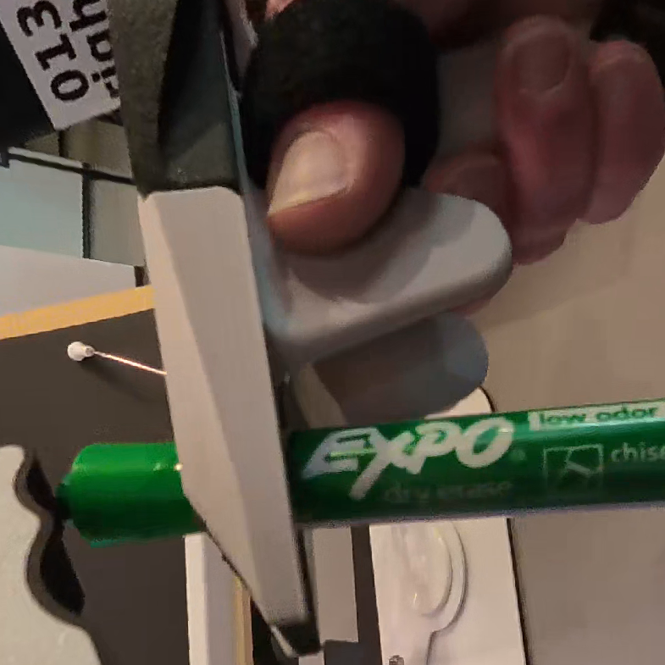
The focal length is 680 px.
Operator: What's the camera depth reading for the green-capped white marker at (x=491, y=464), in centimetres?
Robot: about 10.2cm
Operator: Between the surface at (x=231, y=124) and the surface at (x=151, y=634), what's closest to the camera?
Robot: the surface at (x=231, y=124)
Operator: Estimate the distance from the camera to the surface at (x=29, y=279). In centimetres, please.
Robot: about 484.6cm
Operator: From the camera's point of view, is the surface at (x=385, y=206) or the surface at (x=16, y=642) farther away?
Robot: the surface at (x=385, y=206)
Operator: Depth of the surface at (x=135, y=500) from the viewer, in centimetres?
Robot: about 11.3cm
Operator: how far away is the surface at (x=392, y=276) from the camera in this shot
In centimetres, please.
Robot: about 11.6cm
